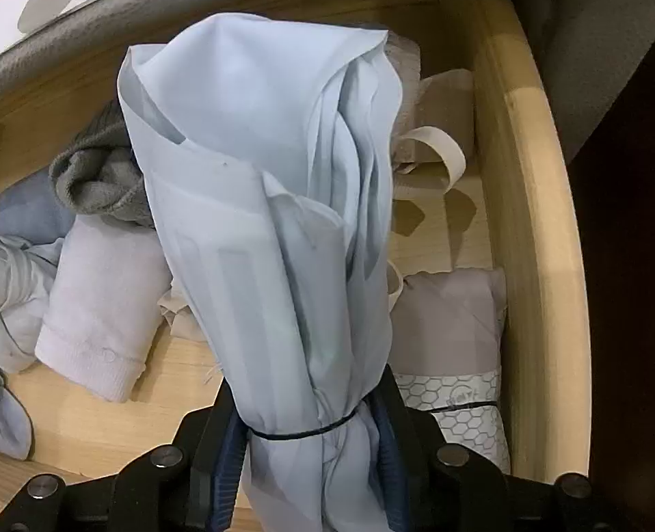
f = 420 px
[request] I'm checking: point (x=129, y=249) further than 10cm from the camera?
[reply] Yep
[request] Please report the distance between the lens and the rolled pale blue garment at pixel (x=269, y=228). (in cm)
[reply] 6.8cm
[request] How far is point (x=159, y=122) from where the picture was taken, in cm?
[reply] 7.0cm
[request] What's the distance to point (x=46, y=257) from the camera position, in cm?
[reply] 17.7cm
